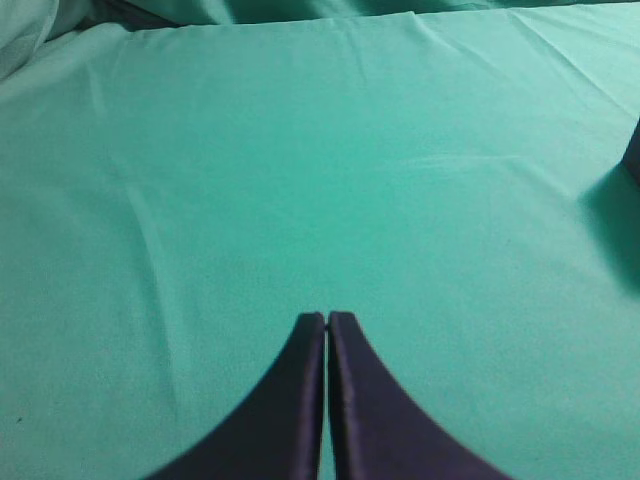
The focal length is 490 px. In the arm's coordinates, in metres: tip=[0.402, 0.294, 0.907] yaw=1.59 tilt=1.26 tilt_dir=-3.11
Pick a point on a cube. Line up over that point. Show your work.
Cube: at (632, 152)
Going straight down, the gripper lands: below the picture
Gap right in the picture ~ 0.224 m
Gap up in the picture ~ 0.249 m
Picture right, in the arm's axes = (cos(yaw), sin(yaw)) = (cos(1.59), sin(1.59)) = (-0.019, 1.000)
Picture up, in the arm's axes = (-sin(yaw), cos(yaw)) = (-1.000, -0.019)
Move = gap right * picture right + gap up * picture up = 0.224 * (-0.019, 1.000) + 0.249 * (-1.000, -0.019) = (-0.253, 0.219) m
New position = tip + move = (0.402, 0.294) + (-0.253, 0.219) = (0.149, 0.513) m
Length of the move = sqrt((-0.253)**2 + 0.219**2) = 0.335 m
Lined up before the move (within 0.02 m)? 0.335 >= 0.02, so no
